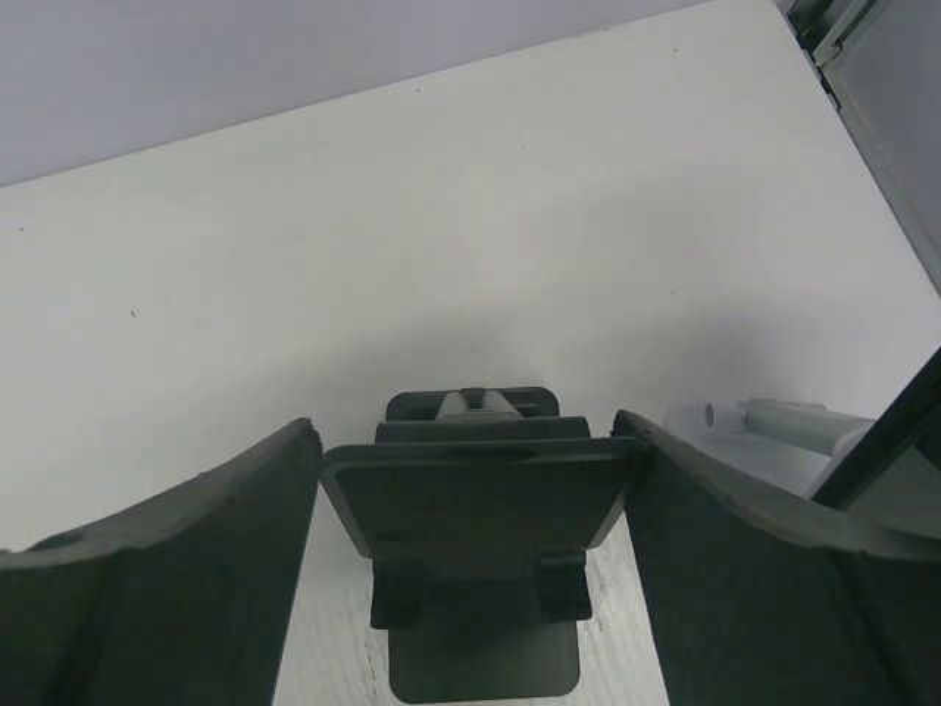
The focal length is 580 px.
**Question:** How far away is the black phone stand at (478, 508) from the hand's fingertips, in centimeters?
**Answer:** approx 3 centimeters

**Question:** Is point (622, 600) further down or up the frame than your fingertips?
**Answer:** down

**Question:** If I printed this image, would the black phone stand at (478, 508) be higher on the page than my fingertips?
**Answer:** no

